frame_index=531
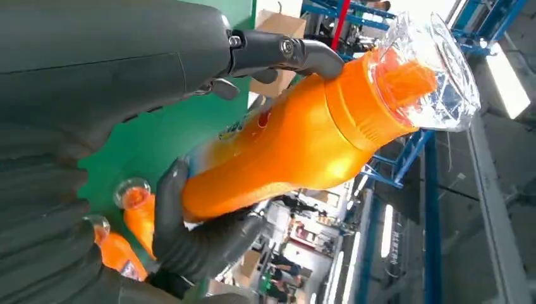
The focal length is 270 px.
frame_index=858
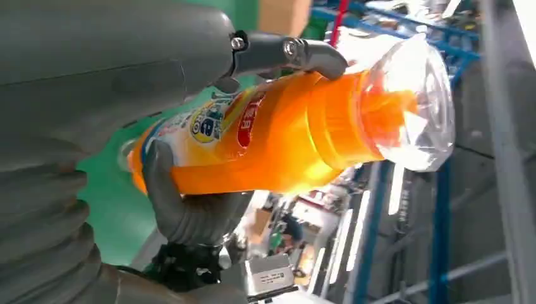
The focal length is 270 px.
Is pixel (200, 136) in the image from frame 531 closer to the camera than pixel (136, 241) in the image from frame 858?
no

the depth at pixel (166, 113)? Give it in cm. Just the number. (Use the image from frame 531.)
49.1

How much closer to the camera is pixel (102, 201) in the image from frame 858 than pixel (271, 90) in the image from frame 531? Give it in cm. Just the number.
50.0

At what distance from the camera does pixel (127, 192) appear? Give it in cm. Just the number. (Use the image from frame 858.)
41.3

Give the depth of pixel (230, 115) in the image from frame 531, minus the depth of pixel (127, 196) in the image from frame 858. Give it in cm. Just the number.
39.7

